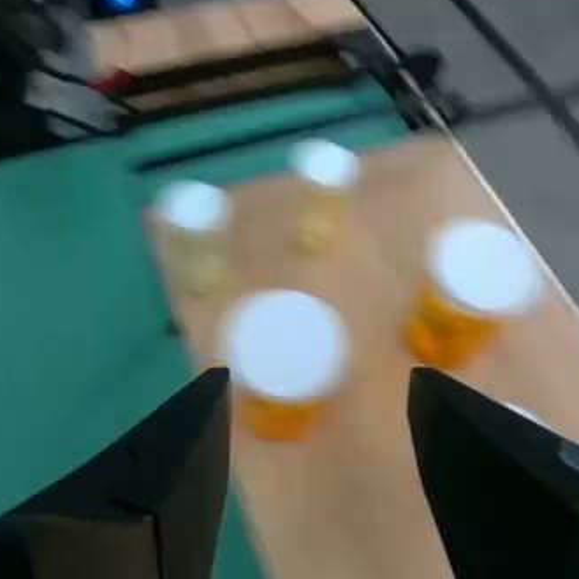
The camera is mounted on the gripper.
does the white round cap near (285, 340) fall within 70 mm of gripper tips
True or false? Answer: false
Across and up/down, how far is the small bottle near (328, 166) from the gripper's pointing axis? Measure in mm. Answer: 12 mm right, then 22 mm up
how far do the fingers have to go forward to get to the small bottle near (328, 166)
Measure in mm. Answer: 175 mm
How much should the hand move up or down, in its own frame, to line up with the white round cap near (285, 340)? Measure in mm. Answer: 32 mm down
